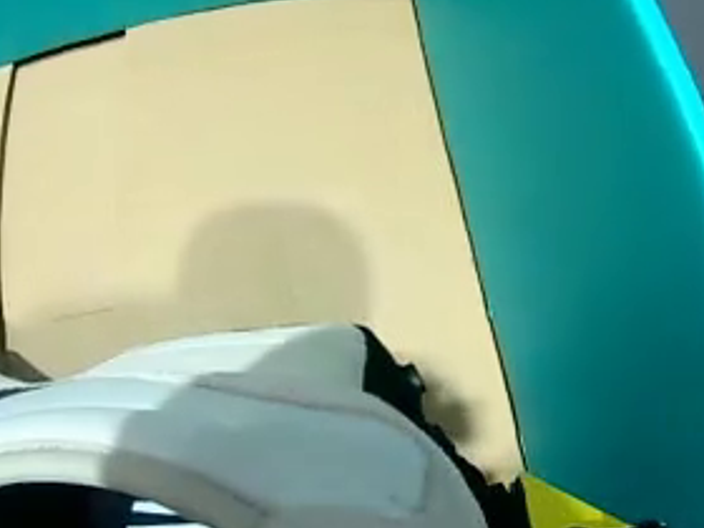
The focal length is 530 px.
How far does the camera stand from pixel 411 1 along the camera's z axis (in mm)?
248

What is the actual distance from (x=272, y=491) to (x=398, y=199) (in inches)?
6.48

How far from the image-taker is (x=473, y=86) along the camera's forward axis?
186 millimetres

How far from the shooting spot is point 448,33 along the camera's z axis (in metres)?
0.203

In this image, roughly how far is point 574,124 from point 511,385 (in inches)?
4.38

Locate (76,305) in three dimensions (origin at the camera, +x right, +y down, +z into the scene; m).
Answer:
(-0.116, 0.015, 0.201)

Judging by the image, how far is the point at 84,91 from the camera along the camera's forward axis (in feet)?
0.736

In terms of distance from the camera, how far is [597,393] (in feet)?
0.435

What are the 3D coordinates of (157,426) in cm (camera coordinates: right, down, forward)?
(-3.2, 2.5, 7.8)

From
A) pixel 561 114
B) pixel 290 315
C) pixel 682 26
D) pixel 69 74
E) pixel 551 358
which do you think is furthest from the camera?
pixel 682 26

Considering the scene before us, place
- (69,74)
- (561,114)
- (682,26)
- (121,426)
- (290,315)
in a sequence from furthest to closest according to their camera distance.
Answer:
(682,26), (69,74), (290,315), (561,114), (121,426)

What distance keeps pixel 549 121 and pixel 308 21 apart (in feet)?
0.497

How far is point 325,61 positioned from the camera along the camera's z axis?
0.235m

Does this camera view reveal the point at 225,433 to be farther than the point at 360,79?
No

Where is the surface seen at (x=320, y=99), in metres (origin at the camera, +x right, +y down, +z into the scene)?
(-0.016, -0.072, 0.230)

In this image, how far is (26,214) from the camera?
20.8cm

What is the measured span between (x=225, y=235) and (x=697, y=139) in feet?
0.570

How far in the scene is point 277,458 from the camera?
2.96 inches

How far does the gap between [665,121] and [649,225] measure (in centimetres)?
2.3

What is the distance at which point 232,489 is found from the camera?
0.070 m

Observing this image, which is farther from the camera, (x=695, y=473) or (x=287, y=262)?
(x=287, y=262)

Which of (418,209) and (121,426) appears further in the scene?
(418,209)

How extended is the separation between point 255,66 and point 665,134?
0.620 feet
